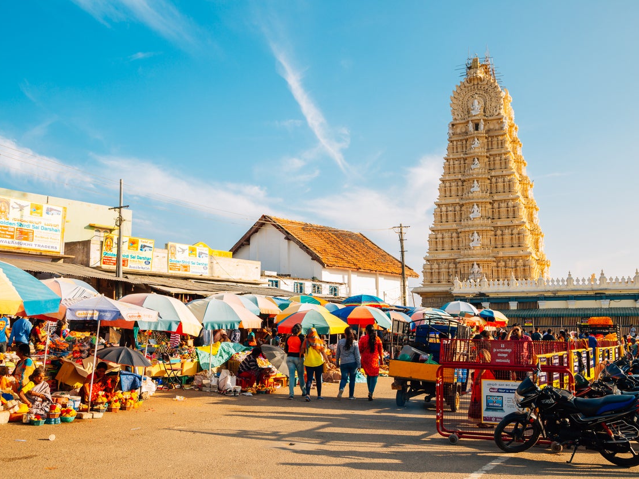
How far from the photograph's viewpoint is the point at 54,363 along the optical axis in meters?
11.1

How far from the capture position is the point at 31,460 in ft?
22.1

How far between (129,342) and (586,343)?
11.8 meters

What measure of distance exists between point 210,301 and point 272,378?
8.50 ft

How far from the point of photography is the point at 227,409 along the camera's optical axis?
11.0 m

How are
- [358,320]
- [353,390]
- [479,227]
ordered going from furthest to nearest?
[479,227] > [358,320] > [353,390]

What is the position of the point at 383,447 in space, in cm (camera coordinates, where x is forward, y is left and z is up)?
(789, -89, -292)

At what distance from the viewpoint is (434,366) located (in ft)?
36.7

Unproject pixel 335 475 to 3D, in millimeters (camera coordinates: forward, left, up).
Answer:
(6380, -182, -2682)

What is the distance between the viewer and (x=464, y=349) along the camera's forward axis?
9871mm

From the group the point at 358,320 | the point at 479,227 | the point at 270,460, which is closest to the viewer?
the point at 270,460

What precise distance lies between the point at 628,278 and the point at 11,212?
33508 mm

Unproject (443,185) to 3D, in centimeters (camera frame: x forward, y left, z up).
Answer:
(4411, -972, 420)

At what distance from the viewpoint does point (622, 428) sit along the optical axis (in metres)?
6.94

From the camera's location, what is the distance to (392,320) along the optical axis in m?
19.7

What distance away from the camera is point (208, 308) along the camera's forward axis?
569 inches

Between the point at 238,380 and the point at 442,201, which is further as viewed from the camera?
the point at 442,201

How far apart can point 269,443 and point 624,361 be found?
330 inches

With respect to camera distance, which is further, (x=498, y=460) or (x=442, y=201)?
(x=442, y=201)

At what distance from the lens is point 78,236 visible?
36.1 meters

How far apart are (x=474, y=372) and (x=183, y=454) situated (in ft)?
15.2

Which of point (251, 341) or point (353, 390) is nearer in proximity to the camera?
point (353, 390)

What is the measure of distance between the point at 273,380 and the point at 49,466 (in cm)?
828
